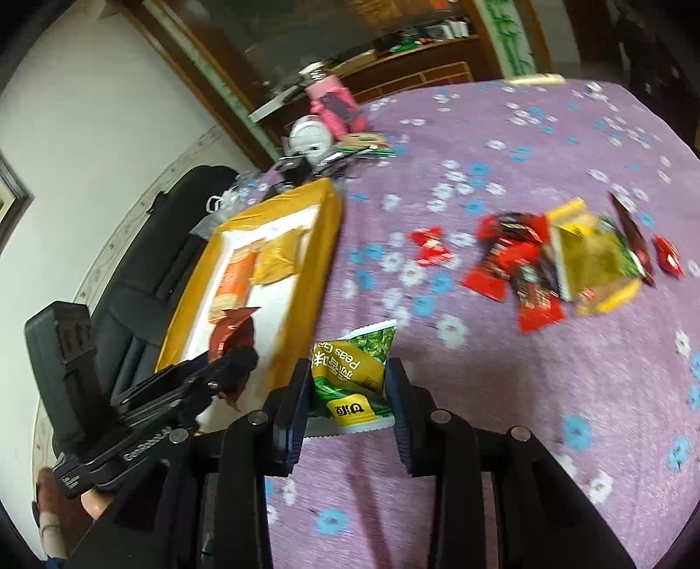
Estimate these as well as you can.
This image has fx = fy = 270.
Give me the depth of the spot at pixel (417, 267). Answer in centimeters. Roughly is fine. 23
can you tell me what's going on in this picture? a gripper is holding a green snack packet over a table with a purple flowered cloth, with more wrapped snacks and an open box on it.
what is distance of the green pea pack at (355, 377) to the camera
Answer in centimeters. Roughly is fine. 11
Check whether the spot at pixel (533, 441) lies at a greater depth than the purple counter at (525, 416). No
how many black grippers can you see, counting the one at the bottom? two
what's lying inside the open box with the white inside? an orange packet and a yellow packet
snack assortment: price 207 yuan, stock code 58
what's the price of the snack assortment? the snack assortment costs 207 yuan.
How far off is the spot at pixel (436, 268) from whoever took this picture (centimeters)? Roughly is fine. 22
